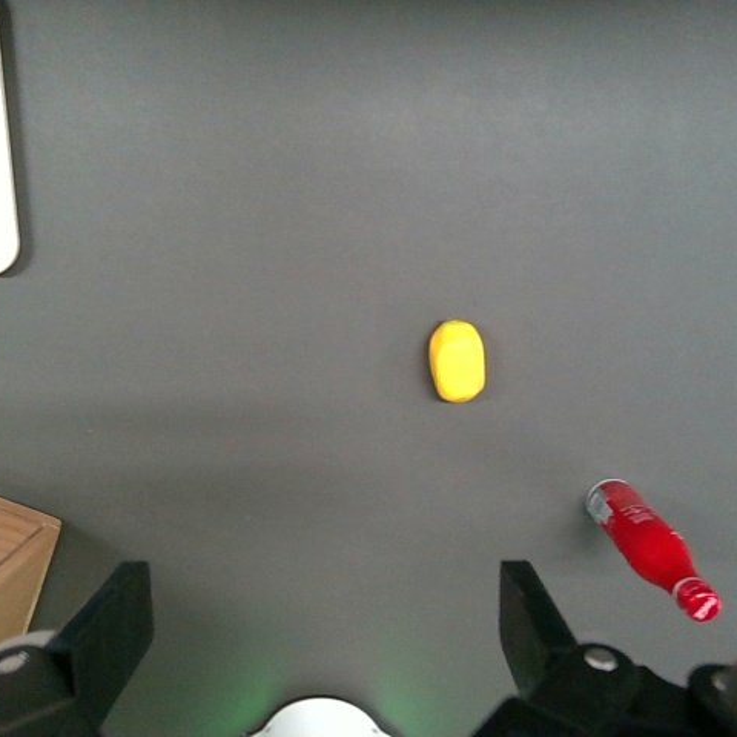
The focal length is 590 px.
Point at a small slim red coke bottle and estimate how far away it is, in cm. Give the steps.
Pixel: (653, 548)
Opposite edges: (635, 570), (676, 531)
Size in the image = √((676 - 635)² + (570 - 531)²) = 57 px
Actual size ≈ 5.1 cm
Depth = focal length · actual size / size in the image = 590 · 5.1 / 57 = 52.8 cm
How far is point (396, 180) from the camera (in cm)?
55.4
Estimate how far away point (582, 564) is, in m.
0.648
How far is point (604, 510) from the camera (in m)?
0.594
